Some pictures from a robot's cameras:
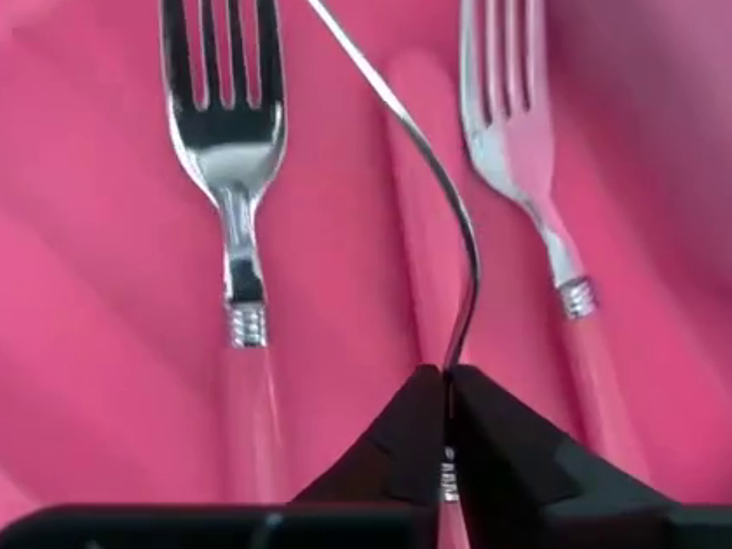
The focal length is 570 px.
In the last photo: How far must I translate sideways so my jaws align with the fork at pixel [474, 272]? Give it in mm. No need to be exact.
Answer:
right by 9
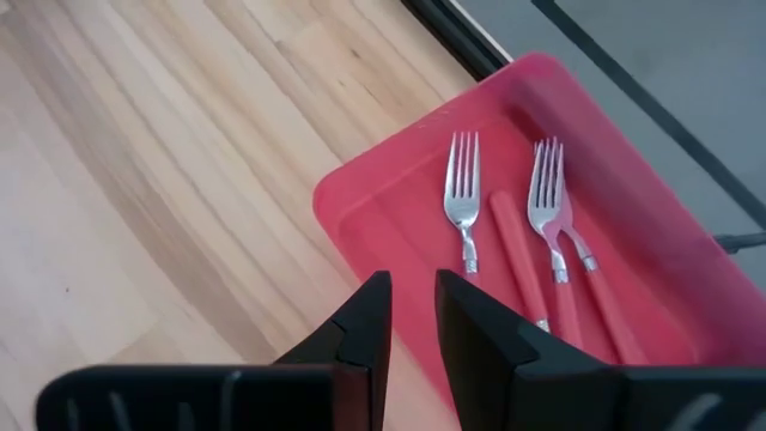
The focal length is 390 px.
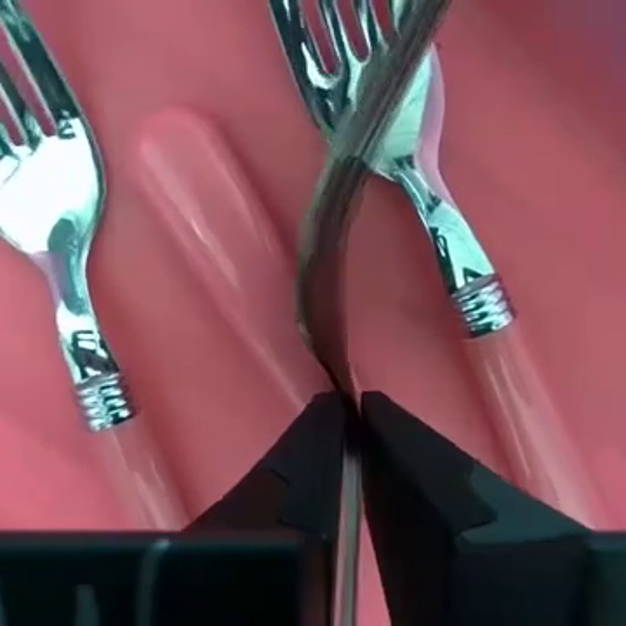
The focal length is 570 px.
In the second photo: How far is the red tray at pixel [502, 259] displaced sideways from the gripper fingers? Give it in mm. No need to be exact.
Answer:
right by 76
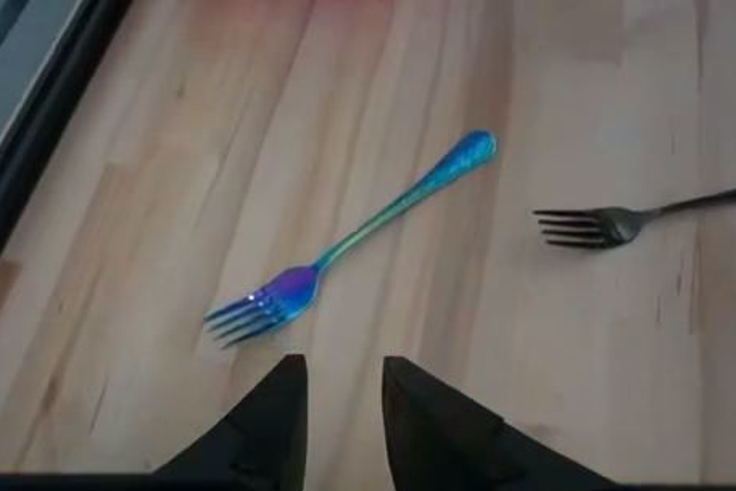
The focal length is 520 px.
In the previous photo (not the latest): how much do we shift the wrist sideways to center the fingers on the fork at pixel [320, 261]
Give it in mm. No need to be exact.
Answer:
left by 7
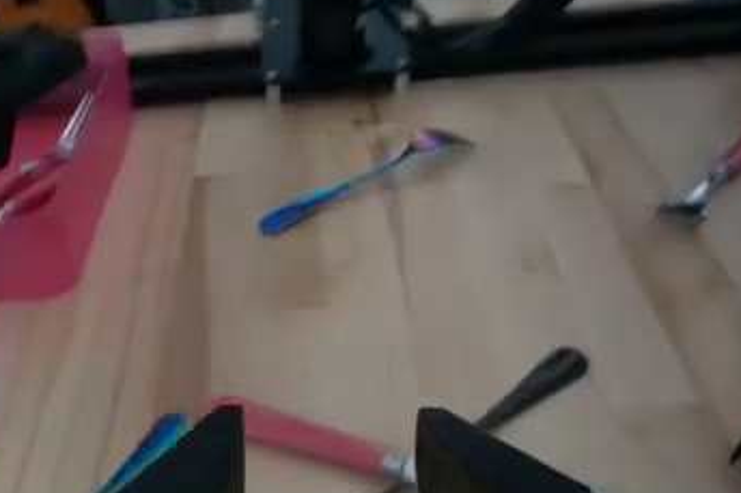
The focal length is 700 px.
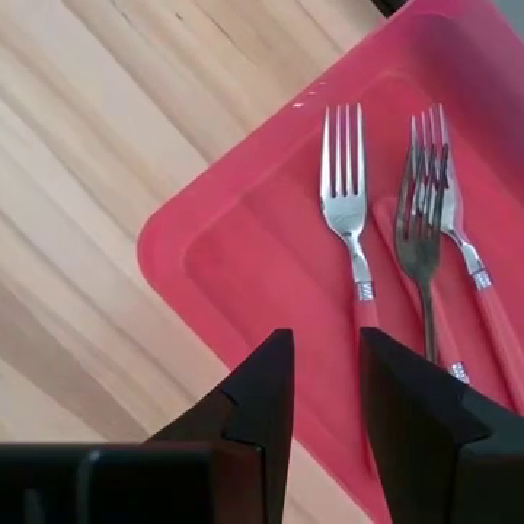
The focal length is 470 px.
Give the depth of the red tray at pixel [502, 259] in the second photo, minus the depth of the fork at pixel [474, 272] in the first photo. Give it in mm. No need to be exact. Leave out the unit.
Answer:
125
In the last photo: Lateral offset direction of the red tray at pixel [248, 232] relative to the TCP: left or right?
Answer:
left
